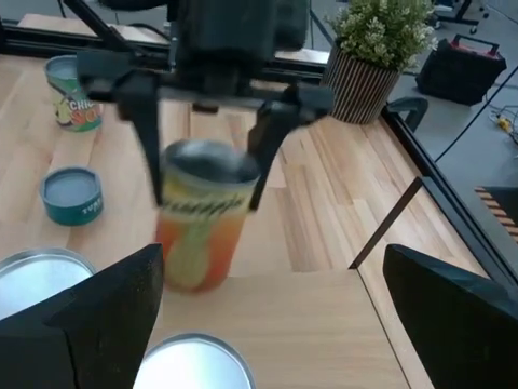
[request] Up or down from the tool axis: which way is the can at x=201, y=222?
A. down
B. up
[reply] A.
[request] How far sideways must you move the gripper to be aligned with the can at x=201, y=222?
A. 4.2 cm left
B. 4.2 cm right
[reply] A.
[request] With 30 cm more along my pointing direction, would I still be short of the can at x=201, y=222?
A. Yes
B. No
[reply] B.
